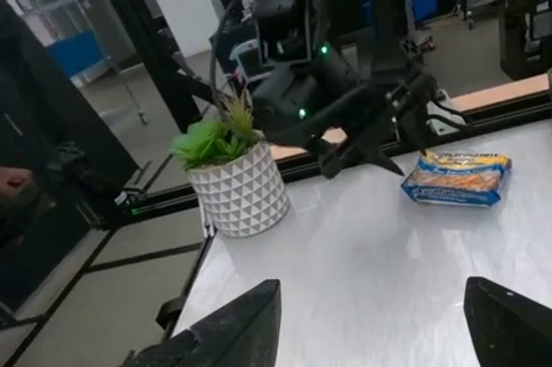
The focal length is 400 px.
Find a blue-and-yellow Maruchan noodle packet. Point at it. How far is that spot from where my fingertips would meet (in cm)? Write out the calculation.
Where the fingertips would meet: pixel (371, 293), depth: about 10.9 cm
Blue-and-yellow Maruchan noodle packet: pixel (458, 177), depth: about 53.1 cm
Ahead = object depth - fingertip depth = 53.1 - 10.9 = 42.2 cm
Right of the fingertips: about 15.6 cm
Down from the fingertips: about -8.1 cm
Distance = sqrt(ahead^2 + right^2 + down^2) = sqrt(42.2^2 + 15.6^2 + (-8.1)^2) = 45.7 cm
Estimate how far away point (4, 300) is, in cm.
217.0
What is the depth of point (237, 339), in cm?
7.1
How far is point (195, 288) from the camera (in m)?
0.552
